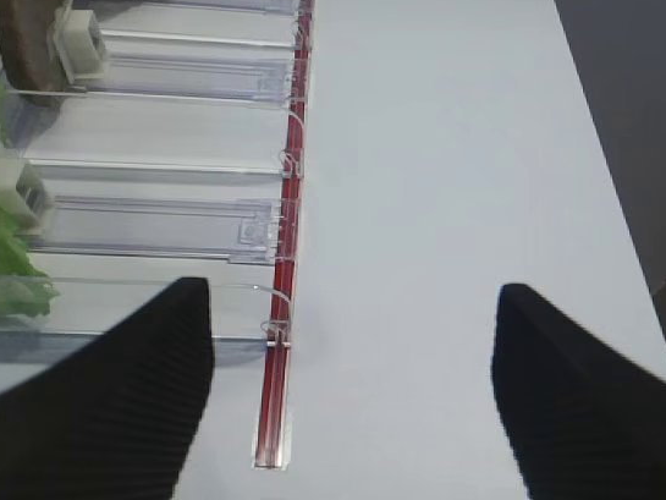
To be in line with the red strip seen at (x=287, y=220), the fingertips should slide 1.6 in to the left.
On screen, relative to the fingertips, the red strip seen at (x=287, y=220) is higher.
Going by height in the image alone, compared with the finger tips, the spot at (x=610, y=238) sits higher.
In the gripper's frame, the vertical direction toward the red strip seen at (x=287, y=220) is down.
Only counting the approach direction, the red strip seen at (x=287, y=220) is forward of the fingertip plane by 8.1 in.
